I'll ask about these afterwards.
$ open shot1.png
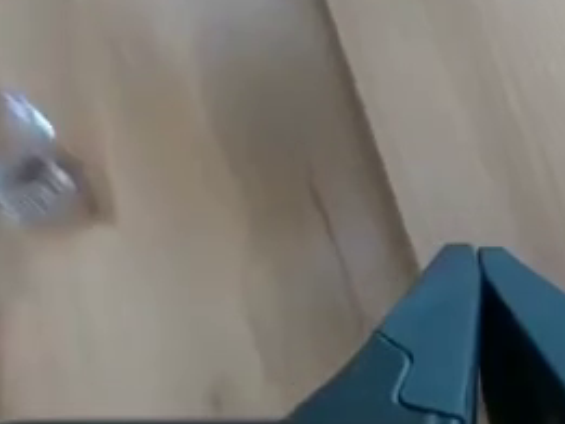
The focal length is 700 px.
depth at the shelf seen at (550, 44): 30 cm.
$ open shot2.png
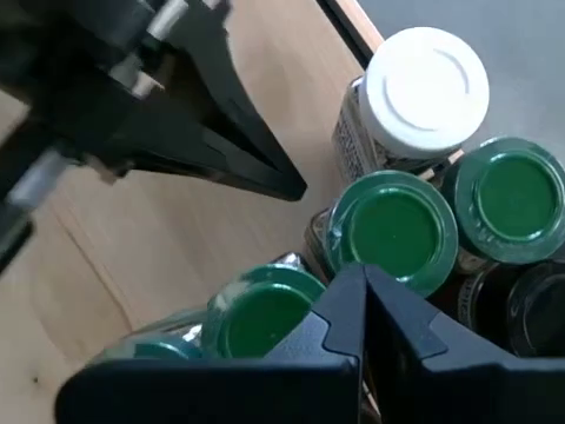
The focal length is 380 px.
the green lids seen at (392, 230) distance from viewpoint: 12 cm.
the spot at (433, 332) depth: 6 cm.
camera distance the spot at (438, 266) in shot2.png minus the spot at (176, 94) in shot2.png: -4 cm.
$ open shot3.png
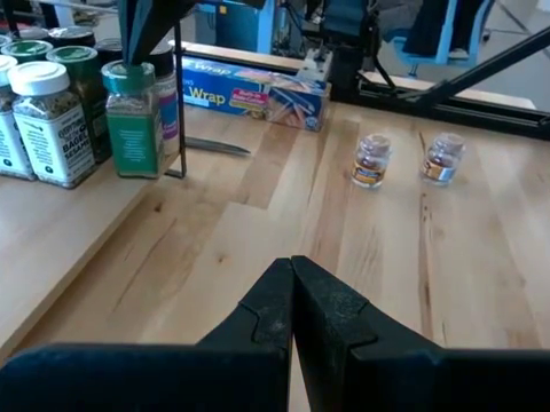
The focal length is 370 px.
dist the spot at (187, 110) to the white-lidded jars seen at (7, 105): 31 cm.
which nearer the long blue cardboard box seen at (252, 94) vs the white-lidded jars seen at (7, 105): The white-lidded jars.
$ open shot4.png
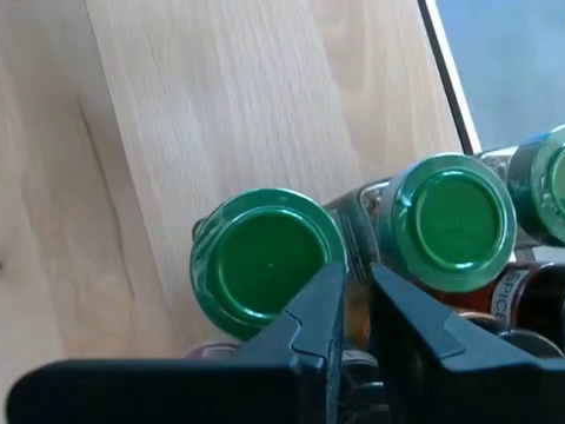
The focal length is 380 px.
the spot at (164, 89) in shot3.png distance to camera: 35 cm.
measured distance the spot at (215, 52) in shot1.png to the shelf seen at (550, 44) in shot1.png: 17 cm.
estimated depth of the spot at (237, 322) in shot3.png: 7 cm.
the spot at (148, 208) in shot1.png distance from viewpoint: 34 cm.
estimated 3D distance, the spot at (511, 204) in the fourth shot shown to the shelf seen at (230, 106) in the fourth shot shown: 16 cm.
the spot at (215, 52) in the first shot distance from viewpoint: 36 cm.
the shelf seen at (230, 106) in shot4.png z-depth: 22 cm.
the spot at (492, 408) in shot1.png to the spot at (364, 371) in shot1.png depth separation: 2 cm.
